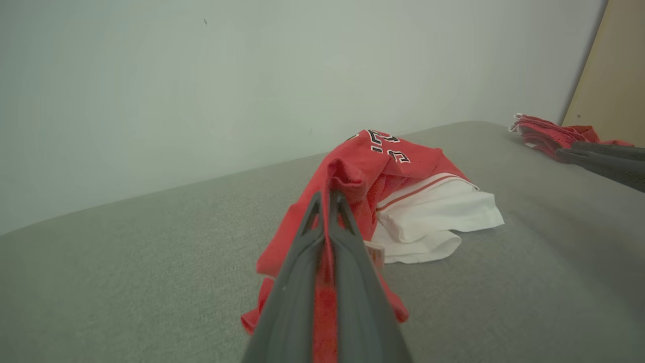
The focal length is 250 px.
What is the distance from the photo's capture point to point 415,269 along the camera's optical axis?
226mm

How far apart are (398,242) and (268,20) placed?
19.49 inches

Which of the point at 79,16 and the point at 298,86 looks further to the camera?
the point at 298,86

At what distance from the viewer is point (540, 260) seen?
23.3 centimetres

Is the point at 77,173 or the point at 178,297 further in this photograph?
the point at 77,173

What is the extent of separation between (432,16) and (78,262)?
0.846 metres

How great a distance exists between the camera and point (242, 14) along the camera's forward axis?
456mm

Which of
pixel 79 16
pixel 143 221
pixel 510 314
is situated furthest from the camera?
pixel 79 16

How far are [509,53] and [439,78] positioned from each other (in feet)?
1.015

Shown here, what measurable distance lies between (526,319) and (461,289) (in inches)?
2.00

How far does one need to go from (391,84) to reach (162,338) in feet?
2.275

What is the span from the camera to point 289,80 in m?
0.544

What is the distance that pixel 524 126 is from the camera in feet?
1.480

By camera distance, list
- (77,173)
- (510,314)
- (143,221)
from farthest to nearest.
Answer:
1. (77,173)
2. (143,221)
3. (510,314)

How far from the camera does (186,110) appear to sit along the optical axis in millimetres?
484

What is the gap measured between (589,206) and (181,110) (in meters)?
0.681

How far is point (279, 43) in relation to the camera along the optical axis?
50.3 cm

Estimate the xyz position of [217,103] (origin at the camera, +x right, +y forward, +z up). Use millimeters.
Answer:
(-221, 503, 186)

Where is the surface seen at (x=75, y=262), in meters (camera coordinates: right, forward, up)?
(-0.268, 0.248, -0.077)

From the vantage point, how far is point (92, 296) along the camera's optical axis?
211 millimetres

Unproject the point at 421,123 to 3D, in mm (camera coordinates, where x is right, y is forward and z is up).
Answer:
(306, 753, 214)

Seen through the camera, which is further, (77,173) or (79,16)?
(77,173)

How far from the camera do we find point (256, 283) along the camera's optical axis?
0.712 feet
